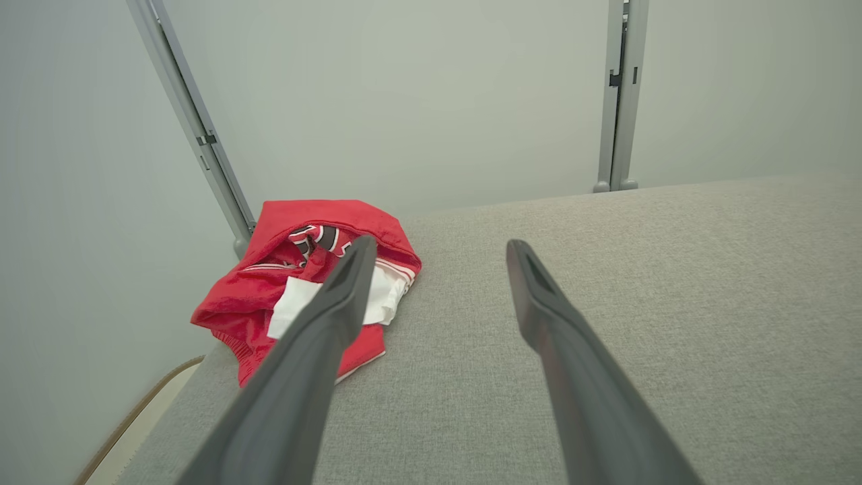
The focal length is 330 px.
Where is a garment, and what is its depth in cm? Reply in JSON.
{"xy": [306, 230], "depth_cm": 29.1}
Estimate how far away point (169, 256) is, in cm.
63.8
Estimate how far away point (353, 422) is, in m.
0.23
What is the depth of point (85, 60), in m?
0.51
